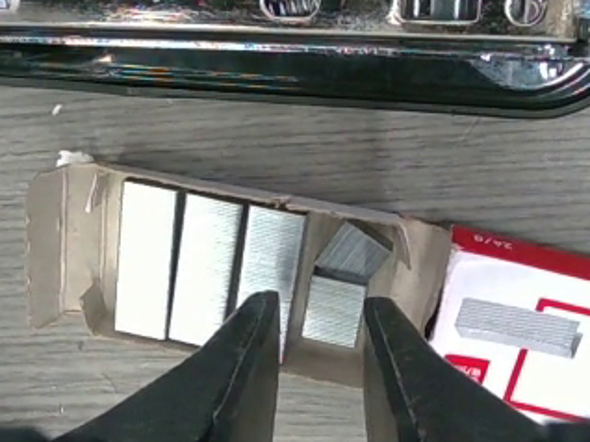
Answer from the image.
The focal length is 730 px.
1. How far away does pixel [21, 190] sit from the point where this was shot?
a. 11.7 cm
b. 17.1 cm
b.
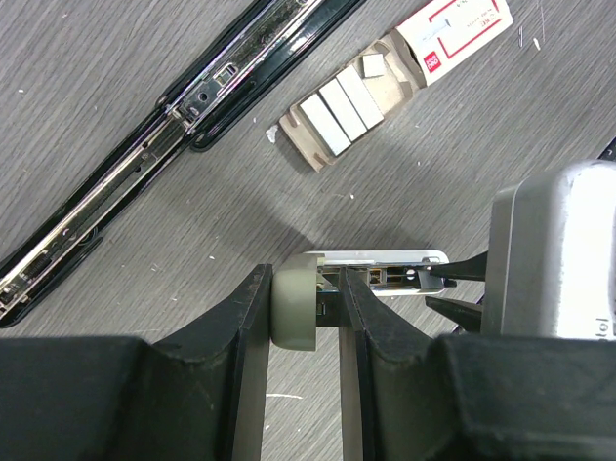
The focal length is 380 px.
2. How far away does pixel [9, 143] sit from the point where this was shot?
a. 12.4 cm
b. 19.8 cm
b.
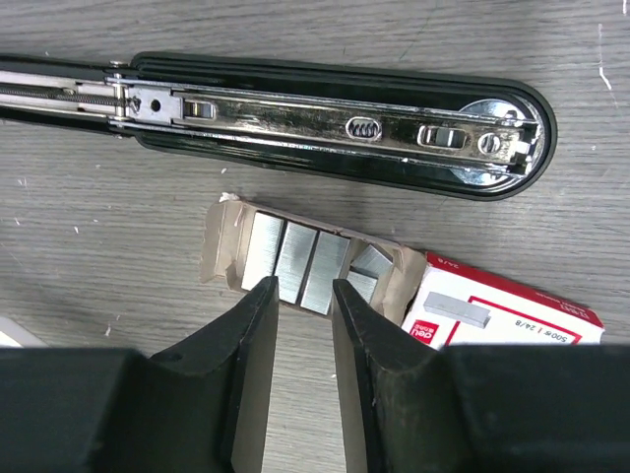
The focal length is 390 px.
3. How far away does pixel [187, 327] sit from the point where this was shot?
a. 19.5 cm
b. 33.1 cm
a.
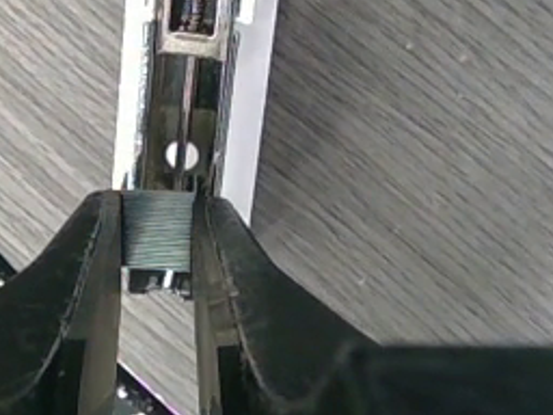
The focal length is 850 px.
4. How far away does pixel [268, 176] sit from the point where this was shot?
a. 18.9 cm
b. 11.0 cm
a.
